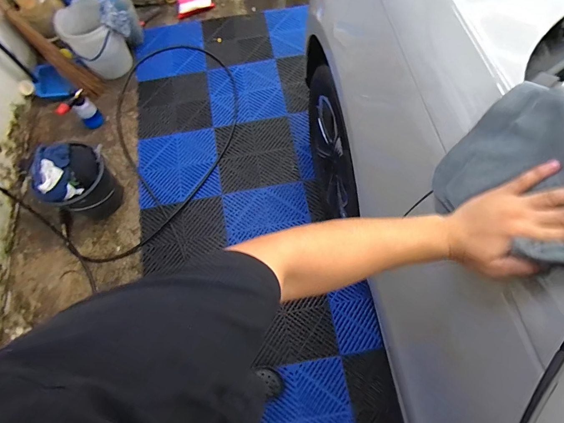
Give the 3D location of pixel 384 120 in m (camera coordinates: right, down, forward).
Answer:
(0.362, -0.322, 1.160)

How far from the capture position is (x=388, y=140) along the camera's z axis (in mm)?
1184

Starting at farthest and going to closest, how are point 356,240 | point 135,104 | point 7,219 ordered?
point 135,104 > point 7,219 > point 356,240

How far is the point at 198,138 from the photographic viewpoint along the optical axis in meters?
1.599

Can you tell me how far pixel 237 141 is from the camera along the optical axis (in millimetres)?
1592

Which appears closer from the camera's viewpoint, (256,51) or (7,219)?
(7,219)

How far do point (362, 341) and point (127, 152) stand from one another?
136.1 centimetres

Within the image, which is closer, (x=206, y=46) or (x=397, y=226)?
(x=397, y=226)

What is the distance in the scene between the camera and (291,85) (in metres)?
1.698

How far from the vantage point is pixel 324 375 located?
1250mm

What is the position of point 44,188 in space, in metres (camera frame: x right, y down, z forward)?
(-0.871, -0.085, 1.207)

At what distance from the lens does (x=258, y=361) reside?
1264 millimetres

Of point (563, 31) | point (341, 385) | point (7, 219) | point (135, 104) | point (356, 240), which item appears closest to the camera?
point (356, 240)

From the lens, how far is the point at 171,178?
154.1cm

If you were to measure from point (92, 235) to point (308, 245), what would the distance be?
1.387m

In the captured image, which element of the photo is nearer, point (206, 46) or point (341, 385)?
point (341, 385)

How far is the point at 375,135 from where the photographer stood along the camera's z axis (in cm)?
118.3

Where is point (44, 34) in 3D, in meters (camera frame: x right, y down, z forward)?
(-1.198, -0.894, 1.659)

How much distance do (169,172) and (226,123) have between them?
36.6 cm

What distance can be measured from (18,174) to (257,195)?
1.079 meters

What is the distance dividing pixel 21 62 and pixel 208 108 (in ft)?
3.127

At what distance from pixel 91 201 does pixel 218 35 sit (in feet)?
3.825

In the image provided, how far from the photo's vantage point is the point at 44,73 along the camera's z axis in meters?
1.656
